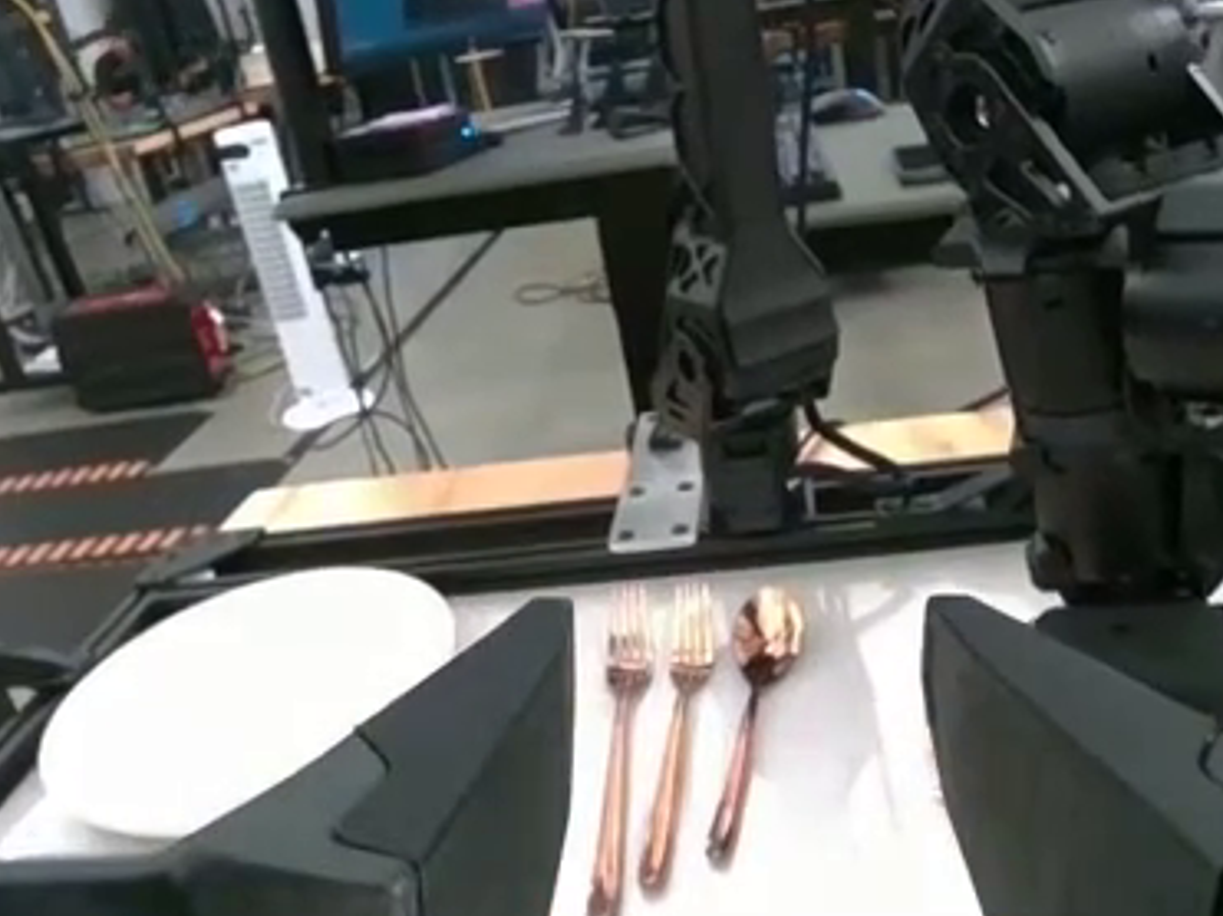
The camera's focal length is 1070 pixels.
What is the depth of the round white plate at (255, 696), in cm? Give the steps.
Real span ≈ 19.8 cm
Edges: (56, 799), (421, 581)
Span in the image = √((421 - 56)² + (799 - 581)²) = 425 px
Depth = focal length × real span / span in the image = 1070 × 19.8 / 425 = 49.8 cm
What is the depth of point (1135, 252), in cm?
30.5
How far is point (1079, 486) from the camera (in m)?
0.35
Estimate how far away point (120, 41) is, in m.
4.09
